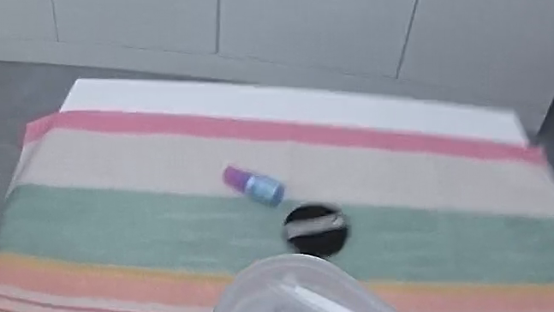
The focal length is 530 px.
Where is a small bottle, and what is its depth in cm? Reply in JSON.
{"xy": [264, 189], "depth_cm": 46.3}
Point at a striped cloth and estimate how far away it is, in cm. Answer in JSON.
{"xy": [125, 235], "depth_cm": 42.5}
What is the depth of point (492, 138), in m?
0.591
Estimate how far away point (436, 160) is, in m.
0.548
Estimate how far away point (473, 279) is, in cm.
44.6
